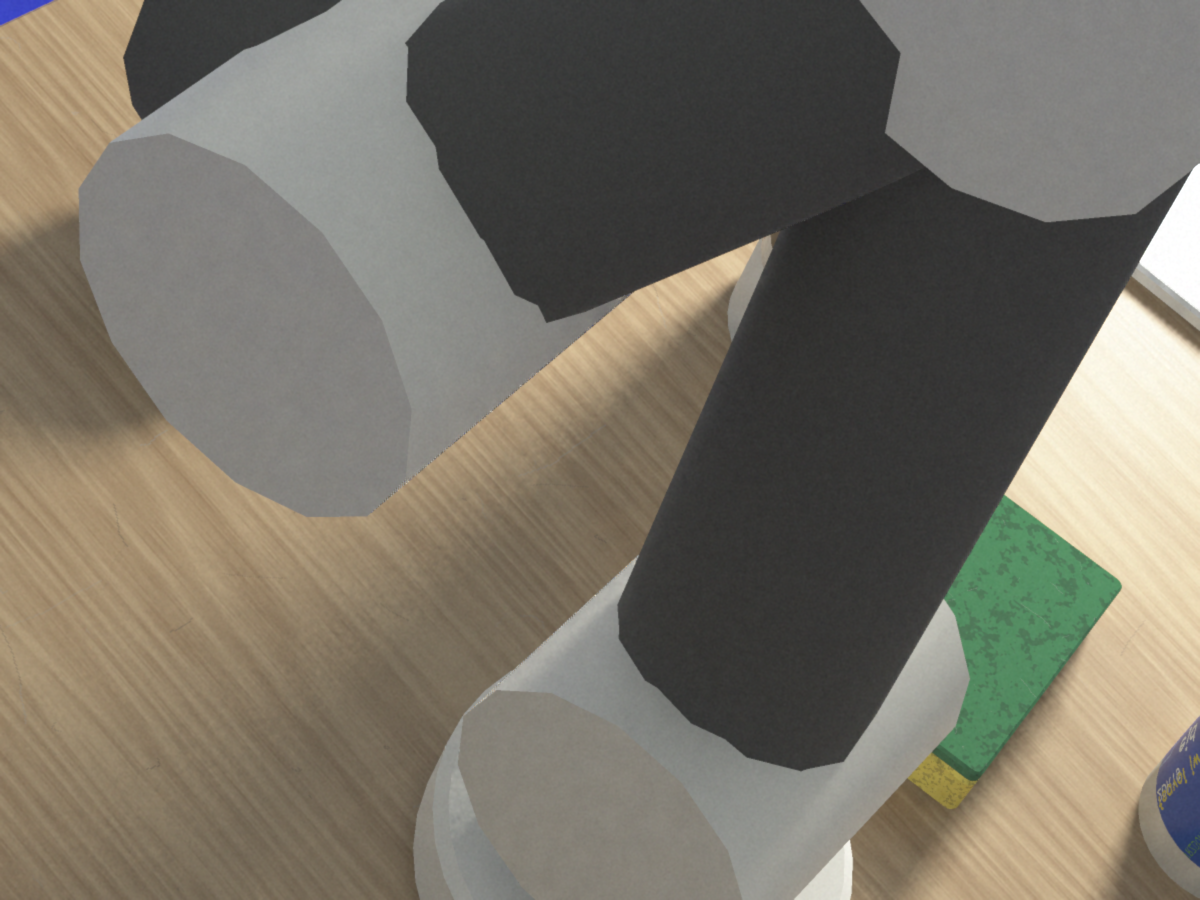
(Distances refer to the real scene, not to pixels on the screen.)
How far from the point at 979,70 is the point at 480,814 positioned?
364 mm

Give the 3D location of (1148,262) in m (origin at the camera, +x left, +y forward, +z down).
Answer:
(-0.211, 1.233, -0.072)

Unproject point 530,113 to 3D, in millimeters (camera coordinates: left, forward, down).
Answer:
(15, 707, -74)

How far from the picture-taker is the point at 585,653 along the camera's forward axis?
901mm

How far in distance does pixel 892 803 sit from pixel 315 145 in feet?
1.438

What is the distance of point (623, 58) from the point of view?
695 mm

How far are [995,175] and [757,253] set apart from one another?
47.6 cm

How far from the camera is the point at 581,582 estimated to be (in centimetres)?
109.0

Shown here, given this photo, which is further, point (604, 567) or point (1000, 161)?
point (604, 567)

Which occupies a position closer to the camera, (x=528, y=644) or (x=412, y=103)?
(x=412, y=103)

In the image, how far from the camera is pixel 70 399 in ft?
3.526

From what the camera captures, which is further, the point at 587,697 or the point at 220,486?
the point at 220,486

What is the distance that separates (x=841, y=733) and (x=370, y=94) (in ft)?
0.847

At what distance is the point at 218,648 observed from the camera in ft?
3.402

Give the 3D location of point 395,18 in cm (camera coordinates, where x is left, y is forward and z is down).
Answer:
(4.7, 74.5, -10.0)

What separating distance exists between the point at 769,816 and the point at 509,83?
0.263m

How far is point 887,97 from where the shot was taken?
677 mm

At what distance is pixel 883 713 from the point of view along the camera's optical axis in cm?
92.2

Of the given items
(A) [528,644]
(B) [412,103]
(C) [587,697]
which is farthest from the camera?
(A) [528,644]

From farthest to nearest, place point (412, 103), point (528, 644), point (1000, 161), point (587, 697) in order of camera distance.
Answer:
point (528, 644) > point (587, 697) > point (412, 103) > point (1000, 161)

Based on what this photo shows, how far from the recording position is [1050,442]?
1.181 m

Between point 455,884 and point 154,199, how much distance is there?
0.313m

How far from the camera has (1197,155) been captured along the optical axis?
633 mm
